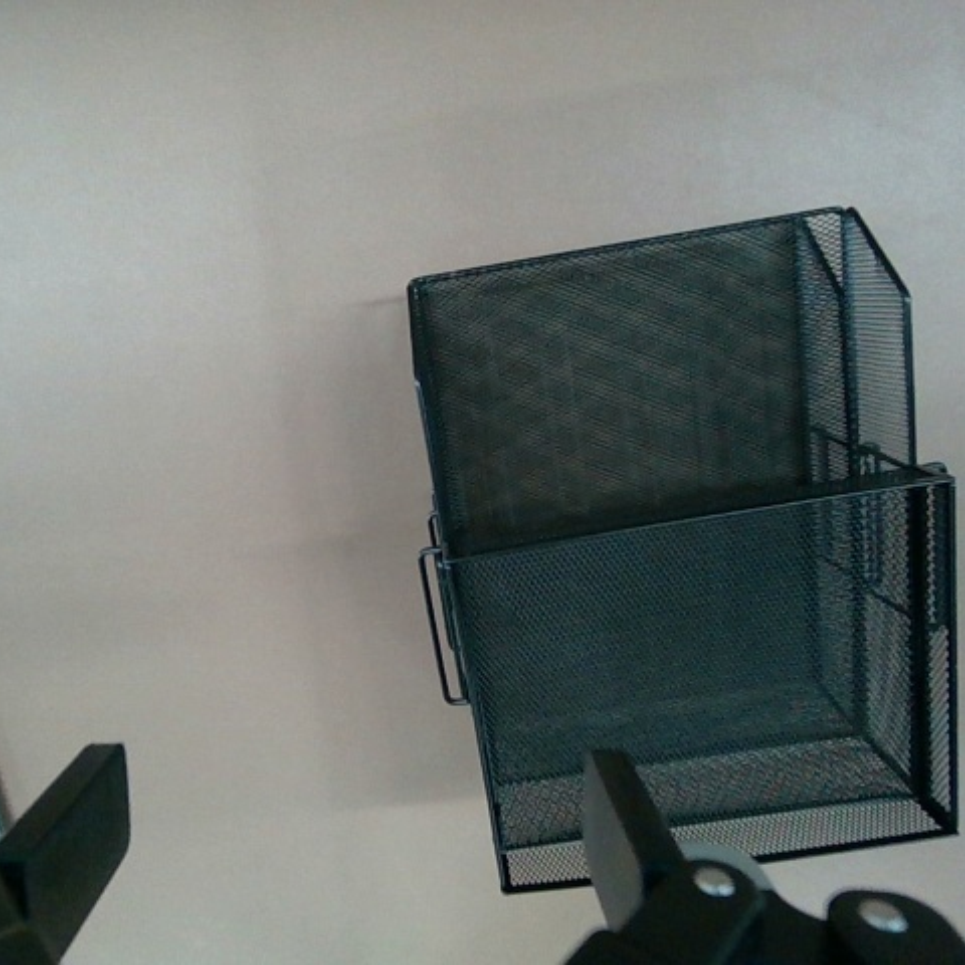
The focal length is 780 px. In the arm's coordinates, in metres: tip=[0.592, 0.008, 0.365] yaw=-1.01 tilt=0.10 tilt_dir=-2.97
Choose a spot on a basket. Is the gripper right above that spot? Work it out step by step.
Basket: at (688, 561)
Going straight down, the gripper lands at: (413, 463)
Offset right in the picture ≈ 0.189 m
Offset up in the picture ≈ -0.069 m
Picture right, in the arm's axes = (cos(yaw), sin(yaw)) = (cos(-1.01), sin(-1.01)) = (0.532, -0.847)
Picture up, in the arm's axes = (-sin(yaw), cos(yaw)) = (0.847, 0.532)
Move = offset right * picture right + offset up * picture up = 0.189 * (0.532, -0.847) + (-0.069) * (0.847, 0.532) = (0.042, -0.197) m
Goal = tip + move = (0.592, 0.008) + (0.042, -0.197) = (0.634, -0.189) m
Length of the move = sqrt(0.042^2 + (-0.197)^2) = 0.201 m
Lined up (within 0.02 m)? 0.201 >= 0.02, so no
